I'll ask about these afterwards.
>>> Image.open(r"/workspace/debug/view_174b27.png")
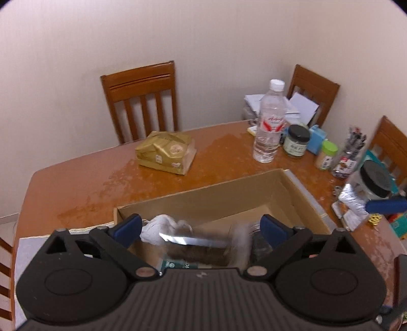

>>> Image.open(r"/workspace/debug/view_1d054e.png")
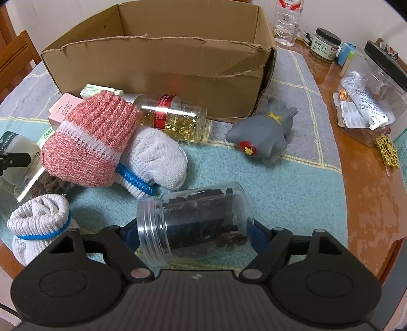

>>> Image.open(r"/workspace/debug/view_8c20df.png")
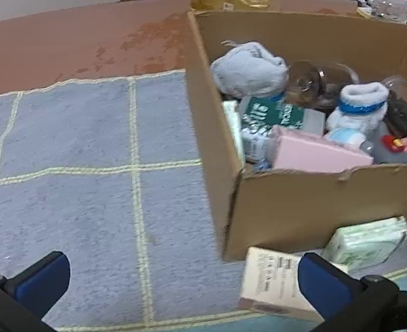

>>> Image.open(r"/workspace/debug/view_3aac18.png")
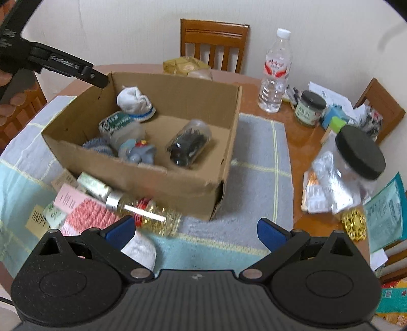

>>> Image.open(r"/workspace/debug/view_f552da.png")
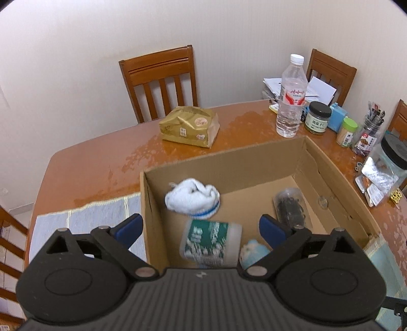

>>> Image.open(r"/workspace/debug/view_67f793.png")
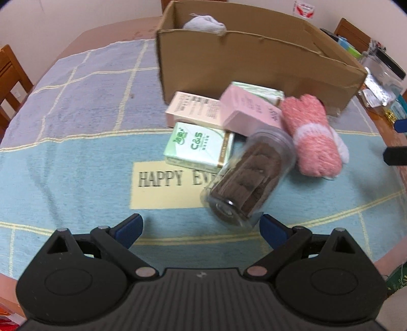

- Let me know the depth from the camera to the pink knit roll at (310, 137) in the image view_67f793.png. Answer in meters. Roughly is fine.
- About 0.13 m.
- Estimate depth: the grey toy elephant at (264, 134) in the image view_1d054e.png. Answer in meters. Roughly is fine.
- About 0.16 m.
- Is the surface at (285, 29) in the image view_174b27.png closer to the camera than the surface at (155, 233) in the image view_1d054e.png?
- No.
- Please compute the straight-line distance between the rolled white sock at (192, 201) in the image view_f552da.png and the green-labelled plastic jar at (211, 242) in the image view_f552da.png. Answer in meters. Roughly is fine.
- About 0.07 m.
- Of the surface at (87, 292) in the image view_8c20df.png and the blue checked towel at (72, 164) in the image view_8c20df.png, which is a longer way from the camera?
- The blue checked towel at (72, 164) in the image view_8c20df.png.
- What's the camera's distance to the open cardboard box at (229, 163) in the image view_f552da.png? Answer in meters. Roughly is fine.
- About 0.29 m.
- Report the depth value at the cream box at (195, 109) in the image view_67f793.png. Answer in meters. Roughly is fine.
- About 0.20 m.
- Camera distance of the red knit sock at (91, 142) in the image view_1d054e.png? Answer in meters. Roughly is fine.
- About 0.13 m.
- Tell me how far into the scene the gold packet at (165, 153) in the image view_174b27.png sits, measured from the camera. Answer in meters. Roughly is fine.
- About 0.43 m.
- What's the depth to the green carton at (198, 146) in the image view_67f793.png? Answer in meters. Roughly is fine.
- About 0.18 m.
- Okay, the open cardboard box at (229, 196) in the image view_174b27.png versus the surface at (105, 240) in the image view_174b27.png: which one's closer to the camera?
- The surface at (105, 240) in the image view_174b27.png.
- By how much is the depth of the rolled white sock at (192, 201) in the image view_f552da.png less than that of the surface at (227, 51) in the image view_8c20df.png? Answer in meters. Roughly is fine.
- 0.09 m.
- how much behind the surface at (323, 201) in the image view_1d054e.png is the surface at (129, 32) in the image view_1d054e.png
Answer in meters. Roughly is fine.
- About 0.14 m.
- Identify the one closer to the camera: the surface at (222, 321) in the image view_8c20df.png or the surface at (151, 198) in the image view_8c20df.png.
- The surface at (222, 321) in the image view_8c20df.png.
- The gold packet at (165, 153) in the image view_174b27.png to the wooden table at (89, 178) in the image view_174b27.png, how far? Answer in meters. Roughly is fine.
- About 0.22 m.
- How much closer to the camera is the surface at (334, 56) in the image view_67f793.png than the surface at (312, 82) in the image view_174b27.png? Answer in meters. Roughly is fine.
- 0.76 m.
